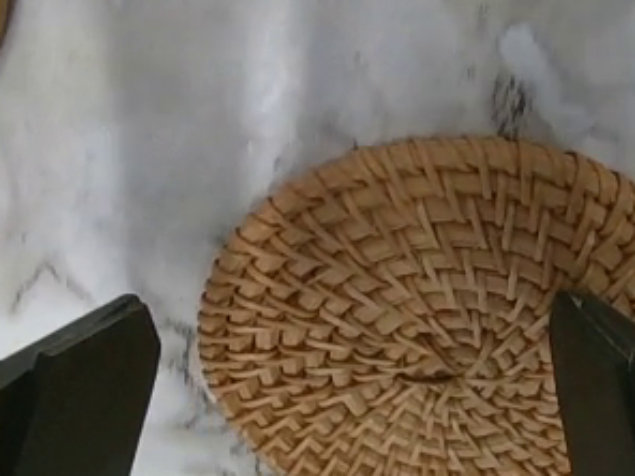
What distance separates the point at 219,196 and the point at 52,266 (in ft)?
0.128

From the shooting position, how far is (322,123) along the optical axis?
0.466ft

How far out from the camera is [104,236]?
0.533 feet

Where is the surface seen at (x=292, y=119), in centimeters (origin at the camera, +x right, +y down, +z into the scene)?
(-0.4, -2.0, 14.3)

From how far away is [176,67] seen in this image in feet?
0.460

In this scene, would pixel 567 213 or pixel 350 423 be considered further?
pixel 350 423

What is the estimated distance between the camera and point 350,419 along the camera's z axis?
0.168 metres

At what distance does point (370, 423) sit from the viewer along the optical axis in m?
0.168

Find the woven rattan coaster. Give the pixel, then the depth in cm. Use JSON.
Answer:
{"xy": [460, 324], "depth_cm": 15.2}

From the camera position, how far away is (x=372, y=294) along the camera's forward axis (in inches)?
5.98

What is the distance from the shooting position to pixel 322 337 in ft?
0.520

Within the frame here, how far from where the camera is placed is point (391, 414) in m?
0.166

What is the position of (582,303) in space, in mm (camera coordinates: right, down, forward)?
(43, 11, 134)

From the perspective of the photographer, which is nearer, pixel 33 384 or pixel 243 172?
pixel 33 384

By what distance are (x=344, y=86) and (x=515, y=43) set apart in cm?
2.9

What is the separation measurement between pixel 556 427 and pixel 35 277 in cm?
10.6

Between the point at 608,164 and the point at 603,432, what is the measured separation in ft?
0.154
